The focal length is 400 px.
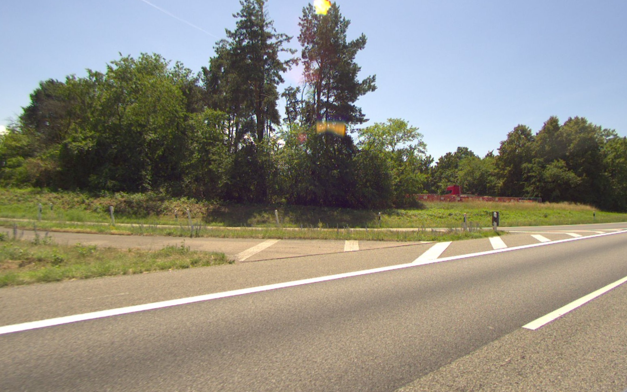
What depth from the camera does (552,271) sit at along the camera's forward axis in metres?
9.01

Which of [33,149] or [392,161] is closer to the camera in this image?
[392,161]

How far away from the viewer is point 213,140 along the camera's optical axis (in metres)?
35.7

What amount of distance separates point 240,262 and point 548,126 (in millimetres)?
87268

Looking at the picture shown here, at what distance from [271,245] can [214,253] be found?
3.17 meters

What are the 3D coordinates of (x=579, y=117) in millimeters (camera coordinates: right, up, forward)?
(49753, 14196, 77308)

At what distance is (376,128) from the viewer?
118 ft

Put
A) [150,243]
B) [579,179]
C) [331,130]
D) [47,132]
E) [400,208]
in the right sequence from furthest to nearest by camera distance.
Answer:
[579,179]
[47,132]
[400,208]
[331,130]
[150,243]

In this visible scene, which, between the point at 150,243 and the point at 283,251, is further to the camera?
the point at 150,243

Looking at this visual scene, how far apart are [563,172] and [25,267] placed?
82.5 meters

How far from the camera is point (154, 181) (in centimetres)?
3789

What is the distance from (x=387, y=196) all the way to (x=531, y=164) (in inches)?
2165

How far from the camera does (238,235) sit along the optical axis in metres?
15.9

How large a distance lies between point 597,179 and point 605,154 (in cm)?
512

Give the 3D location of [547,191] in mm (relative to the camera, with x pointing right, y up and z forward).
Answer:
(44016, 874, 77305)

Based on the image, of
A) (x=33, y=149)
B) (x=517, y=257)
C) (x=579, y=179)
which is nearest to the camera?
(x=517, y=257)

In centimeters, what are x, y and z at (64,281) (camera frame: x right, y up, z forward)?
(-456, -150, 716)

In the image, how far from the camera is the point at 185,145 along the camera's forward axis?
1433 inches

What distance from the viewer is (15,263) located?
9189 mm

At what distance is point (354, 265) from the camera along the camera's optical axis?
30.9 ft

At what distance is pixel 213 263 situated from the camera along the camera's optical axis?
30.8ft

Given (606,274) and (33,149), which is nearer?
(606,274)

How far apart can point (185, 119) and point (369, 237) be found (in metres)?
26.9
